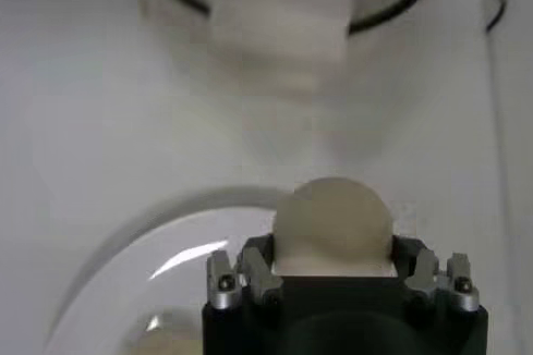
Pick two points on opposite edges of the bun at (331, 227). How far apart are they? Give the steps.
Real size: about 7.4 cm
Edges: (274, 227), (392, 227)
Size in the image = 392 - 274 = 118 px
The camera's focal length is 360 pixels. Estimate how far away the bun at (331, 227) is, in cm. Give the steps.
Depth = focal length * real size / size in the image = 360 * 7.4 / 118 = 22.6 cm
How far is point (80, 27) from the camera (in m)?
0.390
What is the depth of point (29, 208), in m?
0.344
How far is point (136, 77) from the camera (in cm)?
39.3
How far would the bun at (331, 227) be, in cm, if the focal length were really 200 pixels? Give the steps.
Depth = focal length * real size / size in the image = 200 * 7.4 / 118 = 12.5 cm
